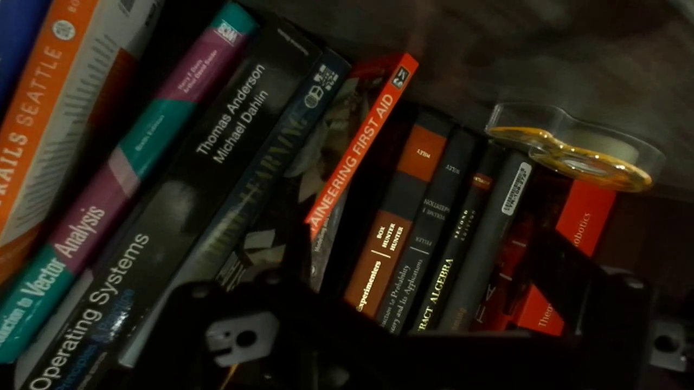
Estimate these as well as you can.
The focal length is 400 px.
Where along the depth axis is point column 19, row 111, counting from the camera, in centimeters? Use a full sentence.
Answer:
By my estimate, point column 19, row 111 is 16.2 cm from the camera.
Estimate, in the real 3D scene, the distance from point column 432, row 299 to point column 596, row 130. Use centimeters. Use a full sentence.
Answer:
The straight-line distance between point column 432, row 299 and point column 596, row 130 is 17.1 cm.
camera to point column 264, row 320 distance pls
Use centimeters. Tell me briefly.
Answer:
Point column 264, row 320 is at a depth of 11.2 cm.
Check if point column 596, row 130 is closer to camera than point column 432, row 299.
Answer:
Yes
Guess how far point column 135, row 279 is from the lens. Use centimeters. Use a full sentence.
Answer:
The z-distance from the camera to point column 135, row 279 is 22.0 cm.
what depth is point column 558, row 166 at
Use centimeters. Tell me briefly.
Answer:
Point column 558, row 166 is at a depth of 25.0 cm.
What's the spatial distance between point column 135, row 279 and point column 365, row 45, in centimeters? Use a full sentence.
Answer:
Measured point to point, point column 135, row 279 and point column 365, row 45 are 18.2 cm apart.
